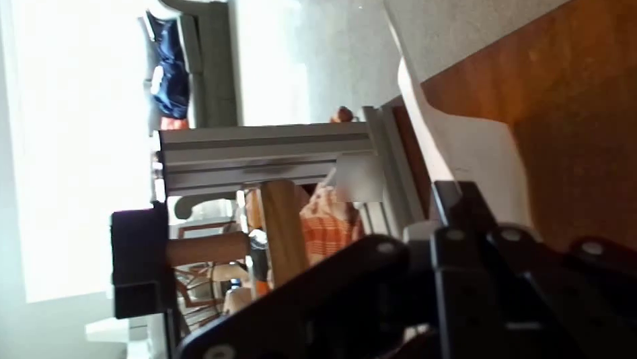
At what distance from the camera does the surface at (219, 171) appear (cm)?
Along the camera's viewing axis, the surface at (219, 171) is 51.6 cm out.
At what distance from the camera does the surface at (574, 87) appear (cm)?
Along the camera's viewing axis, the surface at (574, 87) is 33.7 cm out.
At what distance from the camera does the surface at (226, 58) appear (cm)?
Along the camera's viewing axis, the surface at (226, 58) is 514.8 cm out.
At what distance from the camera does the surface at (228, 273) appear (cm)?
Along the camera's viewing axis, the surface at (228, 273) is 134.0 cm out.
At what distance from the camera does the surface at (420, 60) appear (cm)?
Along the camera's viewing axis, the surface at (420, 60) is 191.0 cm out.
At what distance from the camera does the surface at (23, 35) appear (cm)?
Along the camera's viewing axis, the surface at (23, 35) is 491.8 cm out.
